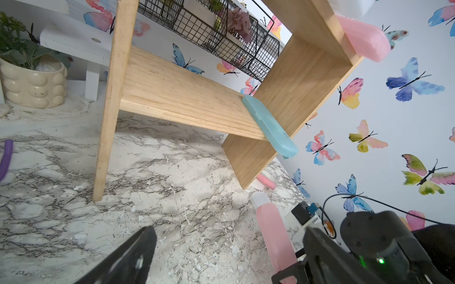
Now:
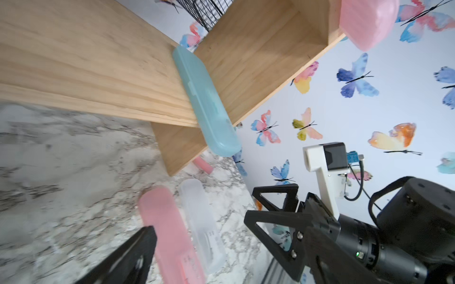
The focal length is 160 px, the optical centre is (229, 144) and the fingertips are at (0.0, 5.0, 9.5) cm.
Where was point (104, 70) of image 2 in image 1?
[218, 111]
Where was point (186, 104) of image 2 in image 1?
[256, 126]
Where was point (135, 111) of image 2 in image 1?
[234, 129]
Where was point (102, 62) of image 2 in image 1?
[217, 108]
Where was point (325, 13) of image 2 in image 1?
[341, 49]
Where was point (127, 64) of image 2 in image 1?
[225, 108]
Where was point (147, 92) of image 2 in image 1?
[236, 120]
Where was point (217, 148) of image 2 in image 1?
[282, 149]
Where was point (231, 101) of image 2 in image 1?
[285, 121]
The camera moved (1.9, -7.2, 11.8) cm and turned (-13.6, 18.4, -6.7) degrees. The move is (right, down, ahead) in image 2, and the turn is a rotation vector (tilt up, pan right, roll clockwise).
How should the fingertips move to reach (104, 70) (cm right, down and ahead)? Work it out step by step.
Match in image 1: (218, 111)
Lens distortion: small
Without the rotation = (218, 111) rotated by (13.6, -18.4, 6.7) degrees = (167, 59)
Parallax in x = 167 - 104 = 63 px
Pixels from centre = 167 - 229 = -62 px
Depth = (focal length * move right - pixels from centre * move ahead) / parallax = (160 * 1.9 - (-62) * 11.8) / 63 = (304 - (-731.6)) / 63 = 1035.6 / 63 = 16.4 cm
Right of the camera ~ -12.9 cm
Down from the camera ~ -7.2 cm
Offset = (right, down, depth) - fingertips = (-12.9, -7.2, 16.4) - (0.0, 5.0, 9.5) = (-12.9, -12.2, 6.9) cm
Between the fingers? no
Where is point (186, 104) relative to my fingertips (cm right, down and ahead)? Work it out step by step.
Match in image 1: (256, 126)
Lens distortion: small
Without the rotation = (256, 126) rotated by (13.6, -18.4, 6.7) degrees = (208, 86)
Parallax in x = 208 - 186 = 22 px
Pixels from centre = 208 - 229 = -21 px
Depth = (focal length * move right - pixels from centre * move ahead) / parallax = (160 * 1.9 - (-21) * 11.8) / 22 = (304 - (-247.8)) / 22 = 551.8 / 22 = 25.1 cm
Right of the camera ~ -6.8 cm
Down from the camera ~ -5.9 cm
Offset = (right, down, depth) - fingertips = (-6.8, -5.9, 25.1) - (0.0, 5.0, 9.5) = (-6.8, -10.9, 15.6) cm
Between the fingers? no
